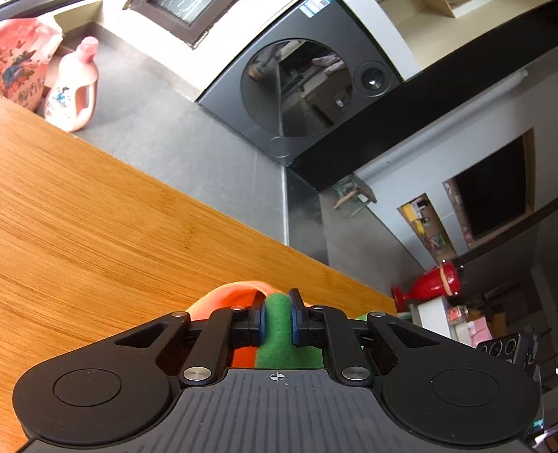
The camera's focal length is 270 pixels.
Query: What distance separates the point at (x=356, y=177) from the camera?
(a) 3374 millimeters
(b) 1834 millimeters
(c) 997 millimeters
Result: b
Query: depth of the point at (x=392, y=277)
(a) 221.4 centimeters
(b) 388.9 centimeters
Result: a
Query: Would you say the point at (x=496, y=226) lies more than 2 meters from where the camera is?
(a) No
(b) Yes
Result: b
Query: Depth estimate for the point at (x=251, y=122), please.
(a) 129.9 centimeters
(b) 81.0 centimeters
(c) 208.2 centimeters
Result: a
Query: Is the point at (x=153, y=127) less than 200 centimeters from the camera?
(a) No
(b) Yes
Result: b
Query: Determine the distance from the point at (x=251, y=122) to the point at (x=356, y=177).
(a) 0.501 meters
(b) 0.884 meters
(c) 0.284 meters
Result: b
